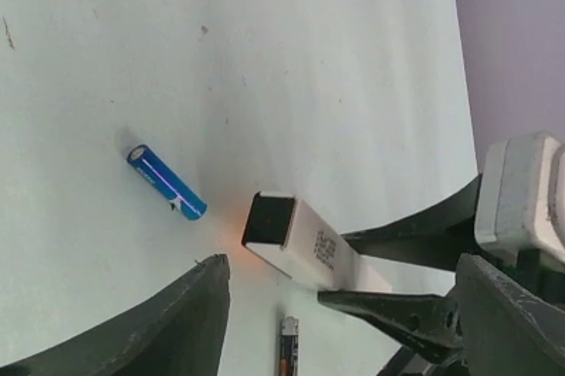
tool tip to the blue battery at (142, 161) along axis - 0.076 metres
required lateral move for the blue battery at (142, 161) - Left
